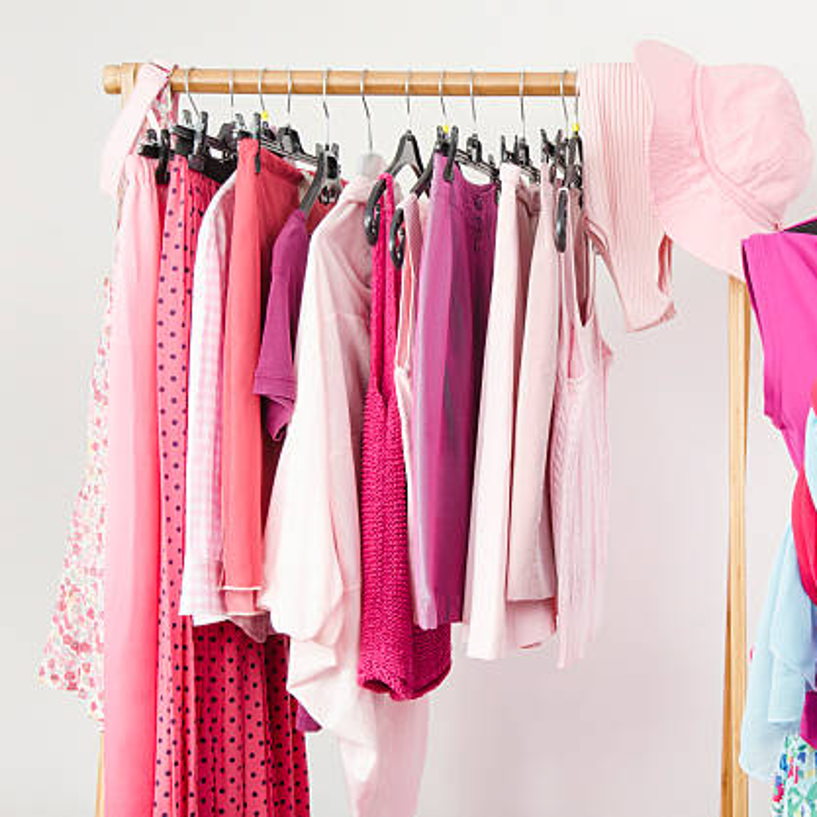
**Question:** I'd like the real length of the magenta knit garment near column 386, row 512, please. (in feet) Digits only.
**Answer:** 1.8

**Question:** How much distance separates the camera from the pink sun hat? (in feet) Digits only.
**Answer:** 5.8

